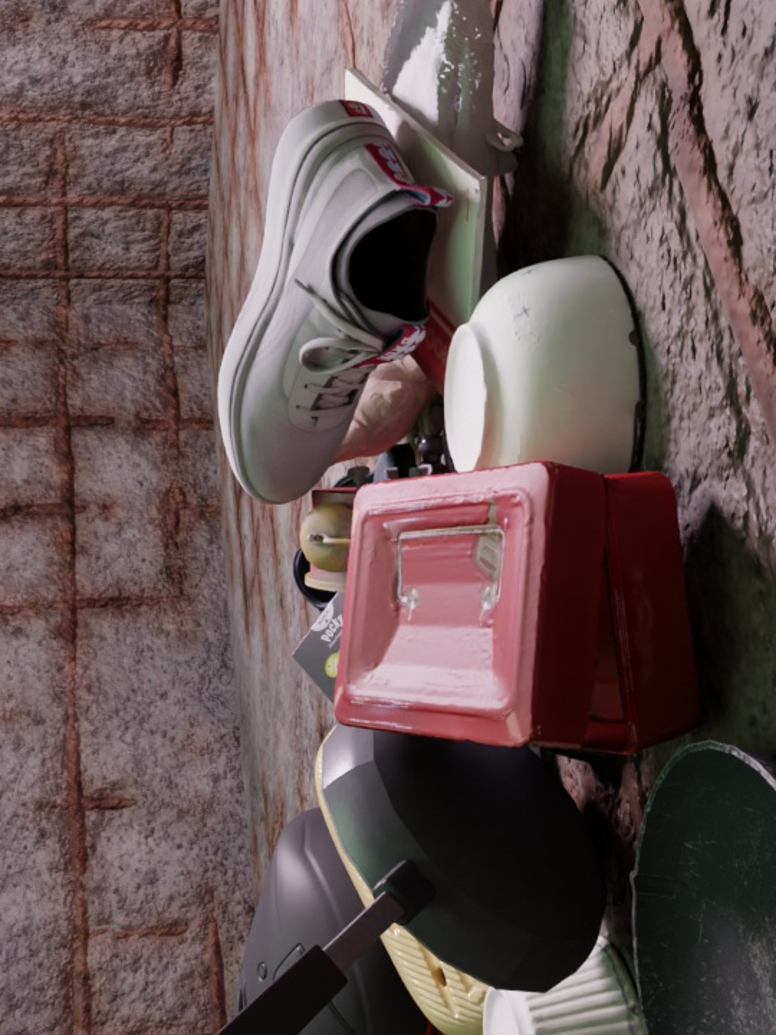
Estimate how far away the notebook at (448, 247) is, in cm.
82.4
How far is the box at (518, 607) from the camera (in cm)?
62.2
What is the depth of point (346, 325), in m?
0.76
